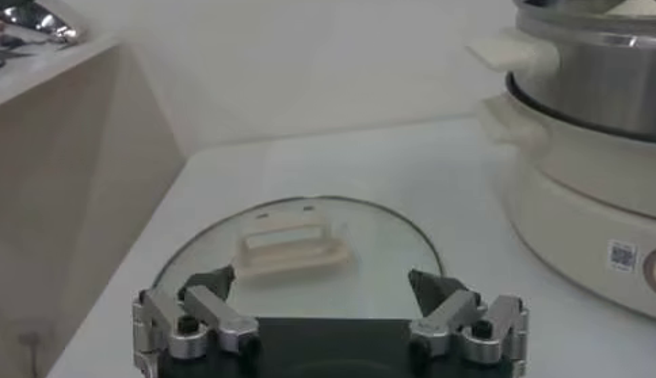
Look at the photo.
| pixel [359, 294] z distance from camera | 16.2 inches |
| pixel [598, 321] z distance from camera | 14.0 inches |
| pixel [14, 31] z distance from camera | 23.1 inches |
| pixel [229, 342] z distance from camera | 5.8 inches |
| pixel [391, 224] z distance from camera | 19.3 inches |
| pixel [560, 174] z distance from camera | 13.9 inches |
